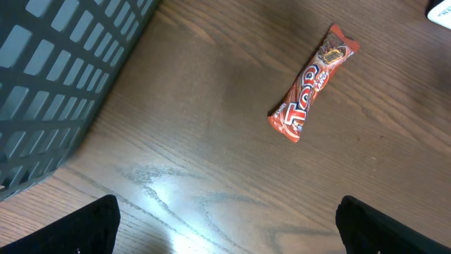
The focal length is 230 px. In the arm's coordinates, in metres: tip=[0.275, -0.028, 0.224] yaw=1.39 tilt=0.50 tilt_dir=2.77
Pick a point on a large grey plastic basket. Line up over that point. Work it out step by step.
Large grey plastic basket: pixel (68, 38)
Going straight down, the gripper lands at: (209, 156)
Error right in the picture: about -0.116 m
Error up in the picture: about 0.105 m
Picture right, in the arm's axes = (cos(yaw), sin(yaw)) = (cos(1.39), sin(1.39)) = (0.180, 0.984)
Picture up, in the arm's axes = (-sin(yaw), cos(yaw)) = (-0.984, 0.180)
Move = error right * picture right + error up * picture up = -0.116 * (0.180, 0.984) + 0.105 * (-0.984, 0.180) = (-0.124, -0.095) m
Goal = tip + move = (0.275, -0.028) + (-0.124, -0.095) = (0.151, -0.123) m
Distance to move = sqrt((-0.124)^2 + (-0.095)^2) = 0.156 m
Lined up to begin with (within 0.02 m)? 0.156 >= 0.02, so no
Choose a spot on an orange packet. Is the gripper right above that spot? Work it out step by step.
Orange packet: pixel (339, 48)
Going straight down, the gripper lands at: (209, 156)
Error right in the picture: about 0.186 m
Error up in the picture: about 0.158 m
Picture right, in the arm's axes = (cos(yaw), sin(yaw)) = (cos(1.39), sin(1.39)) = (0.180, 0.984)
Picture up, in the arm's axes = (-sin(yaw), cos(yaw)) = (-0.984, 0.180)
Move = error right * picture right + error up * picture up = 0.186 * (0.180, 0.984) + 0.158 * (-0.984, 0.180) = (-0.122, 0.211) m
Goal = tip + move = (0.275, -0.028) + (-0.122, 0.211) = (0.153, 0.183) m
Distance to move = sqrt((-0.122)^2 + 0.211^2) = 0.244 m
Lined up (within 0.02 m)? 0.244 >= 0.02, so no
